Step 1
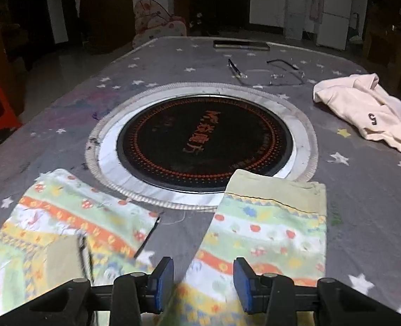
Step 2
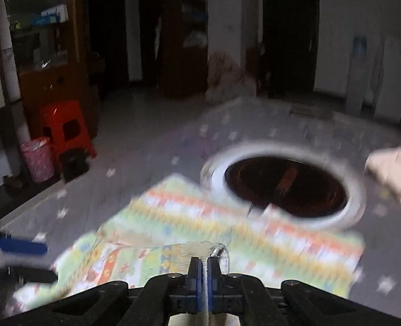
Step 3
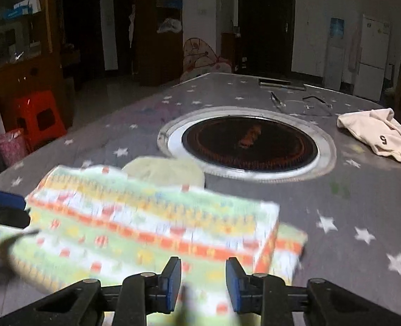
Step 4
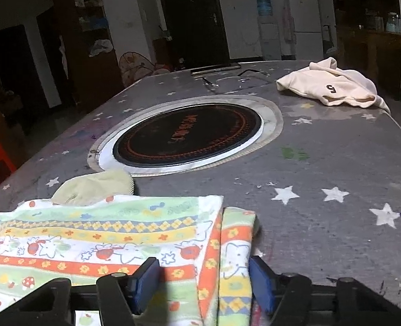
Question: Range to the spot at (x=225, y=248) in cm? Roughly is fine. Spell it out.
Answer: sixteen centimetres

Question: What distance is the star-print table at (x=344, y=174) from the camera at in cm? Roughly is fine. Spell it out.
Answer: twenty-three centimetres

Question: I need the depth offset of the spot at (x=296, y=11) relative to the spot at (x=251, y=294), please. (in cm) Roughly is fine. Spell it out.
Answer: three hundred thirty-seven centimetres

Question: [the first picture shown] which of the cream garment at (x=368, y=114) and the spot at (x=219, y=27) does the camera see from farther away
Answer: the spot at (x=219, y=27)

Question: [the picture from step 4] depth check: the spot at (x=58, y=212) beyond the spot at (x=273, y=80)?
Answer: no

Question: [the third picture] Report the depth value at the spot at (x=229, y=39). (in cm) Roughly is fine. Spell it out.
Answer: four hundred ten centimetres

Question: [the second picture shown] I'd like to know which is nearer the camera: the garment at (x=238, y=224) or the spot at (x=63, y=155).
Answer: the garment at (x=238, y=224)

